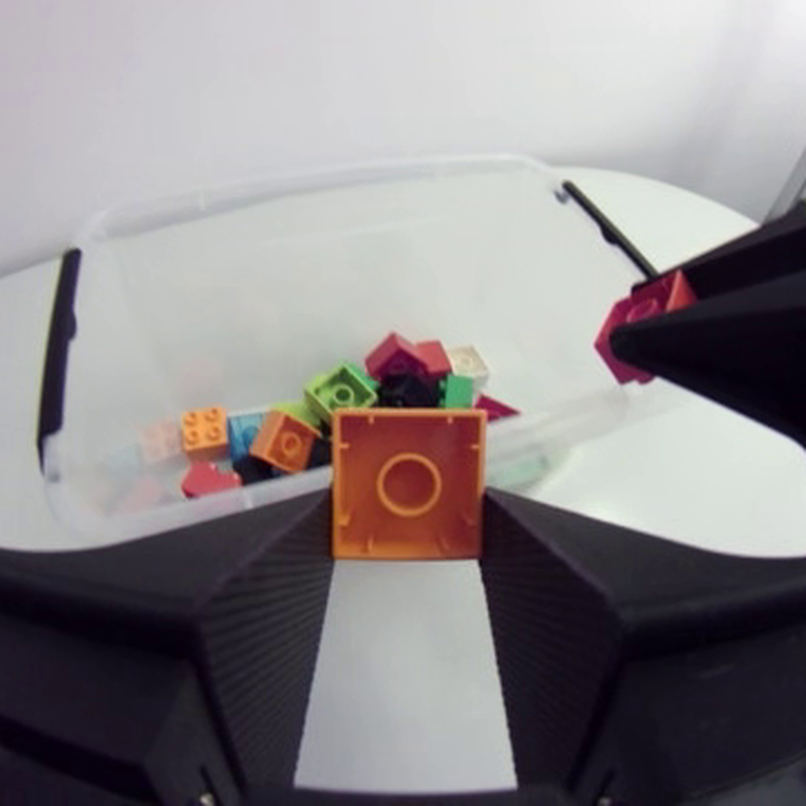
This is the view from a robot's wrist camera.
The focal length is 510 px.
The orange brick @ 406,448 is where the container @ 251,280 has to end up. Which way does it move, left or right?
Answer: right
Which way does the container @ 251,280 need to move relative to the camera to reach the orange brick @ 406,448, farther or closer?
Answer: closer
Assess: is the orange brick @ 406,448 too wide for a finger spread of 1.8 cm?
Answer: Yep
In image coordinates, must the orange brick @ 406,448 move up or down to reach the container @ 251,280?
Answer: up
